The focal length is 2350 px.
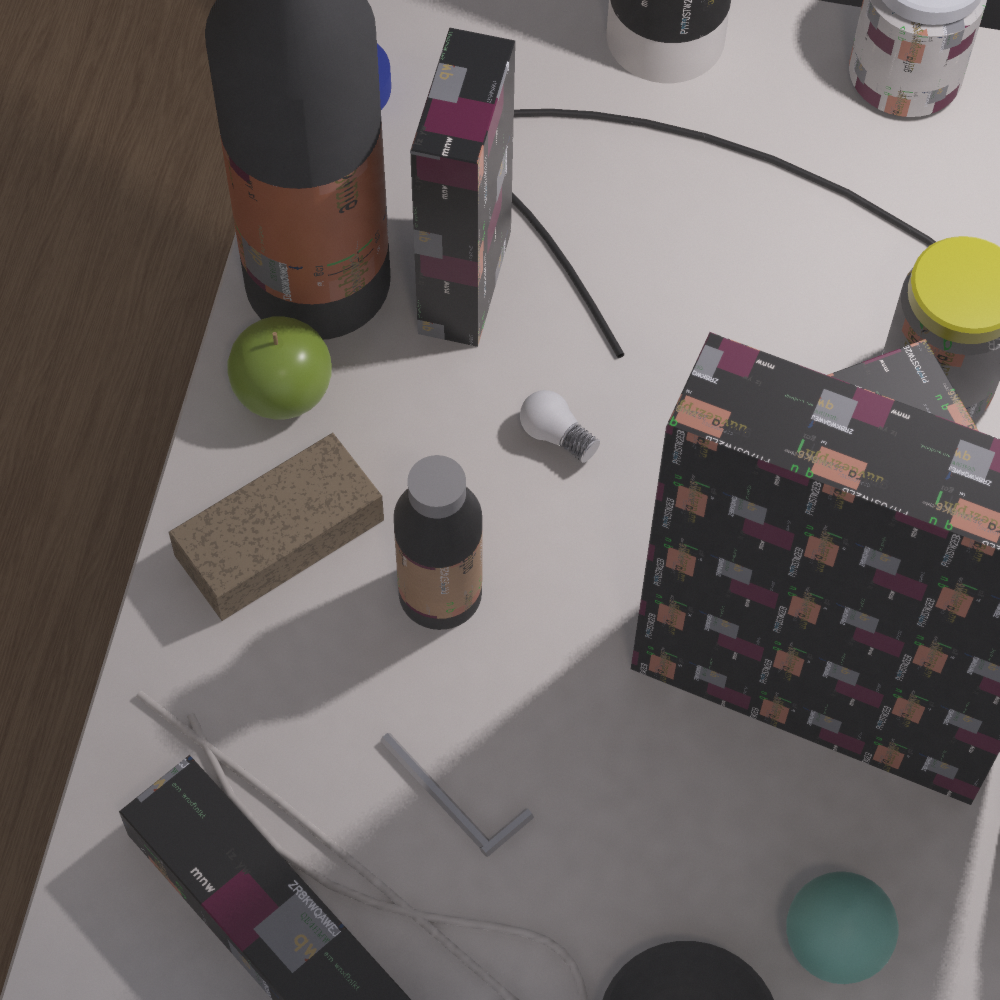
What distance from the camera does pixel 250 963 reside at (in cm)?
118.6

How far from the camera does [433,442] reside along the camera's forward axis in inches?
53.62

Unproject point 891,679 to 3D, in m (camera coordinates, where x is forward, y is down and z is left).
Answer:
(1.174, 0.090, -0.196)

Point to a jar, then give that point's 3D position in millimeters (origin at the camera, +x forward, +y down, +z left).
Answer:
(955, 315), at (1278, -100, -248)

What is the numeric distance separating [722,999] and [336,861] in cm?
21.5

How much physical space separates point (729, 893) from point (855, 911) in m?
0.085

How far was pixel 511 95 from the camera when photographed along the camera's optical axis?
4.261 ft

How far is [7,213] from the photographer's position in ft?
7.640

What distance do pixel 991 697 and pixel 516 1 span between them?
602 mm

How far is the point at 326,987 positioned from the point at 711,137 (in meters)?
0.590

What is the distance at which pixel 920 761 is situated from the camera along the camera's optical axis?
124.1 centimetres

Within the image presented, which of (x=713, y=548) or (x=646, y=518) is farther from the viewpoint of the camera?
(x=646, y=518)

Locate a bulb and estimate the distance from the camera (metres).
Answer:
(556,424), 1.341 metres

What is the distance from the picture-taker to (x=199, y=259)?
2306 millimetres

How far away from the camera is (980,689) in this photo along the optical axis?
1.143m

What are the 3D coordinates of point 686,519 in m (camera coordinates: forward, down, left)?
(1.121, 0.009, -0.089)

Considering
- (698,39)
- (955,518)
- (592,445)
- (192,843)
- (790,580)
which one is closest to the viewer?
(955,518)

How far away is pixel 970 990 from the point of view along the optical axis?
1.215 m

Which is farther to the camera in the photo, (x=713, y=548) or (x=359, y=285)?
(x=359, y=285)
